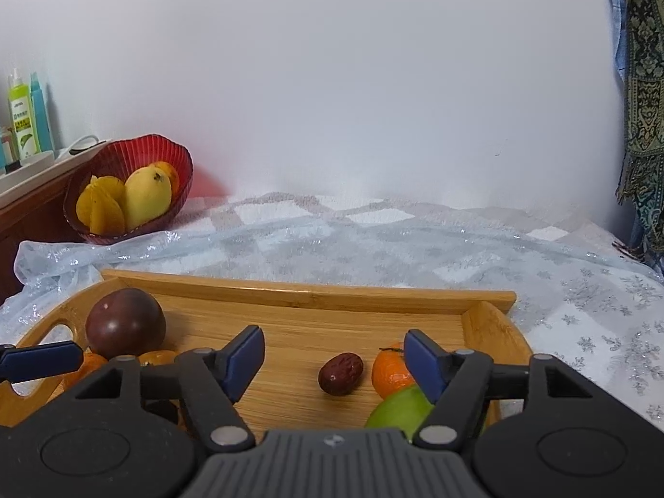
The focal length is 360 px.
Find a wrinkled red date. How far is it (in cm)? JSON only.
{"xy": [340, 372], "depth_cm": 20.5}
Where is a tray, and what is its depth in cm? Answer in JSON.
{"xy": [308, 325], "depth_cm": 26.7}
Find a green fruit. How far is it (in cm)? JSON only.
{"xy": [404, 409], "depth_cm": 14.0}
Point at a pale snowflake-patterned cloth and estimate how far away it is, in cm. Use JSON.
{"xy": [594, 308], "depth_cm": 27.1}
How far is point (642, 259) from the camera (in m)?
0.372
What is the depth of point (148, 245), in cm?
39.3
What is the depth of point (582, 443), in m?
0.046
